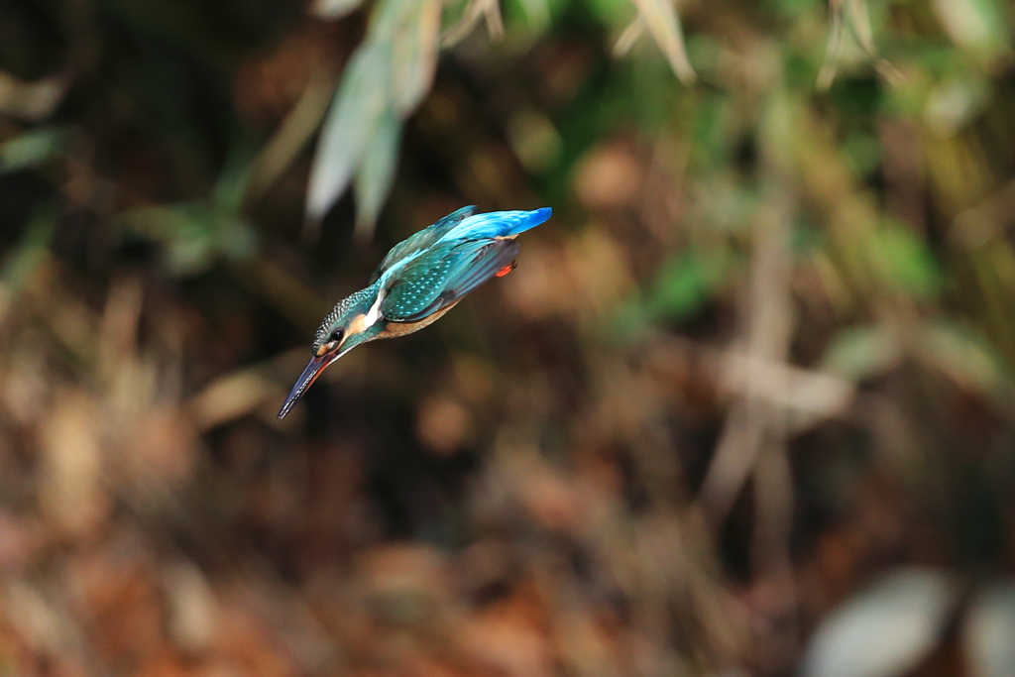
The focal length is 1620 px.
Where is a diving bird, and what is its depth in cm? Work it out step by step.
Pixel: (418, 283)
Endpoints: (279, 413), (548, 208)
Size in the image = sqrt((548 - 279)**2 + (413 - 208)**2) = 338 px
Physical size ~ 14.3 cm
Depth = focal length * physical size / size in the image = 1620 * 14.3 / 338 = 68.5 cm
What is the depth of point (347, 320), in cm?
68.9
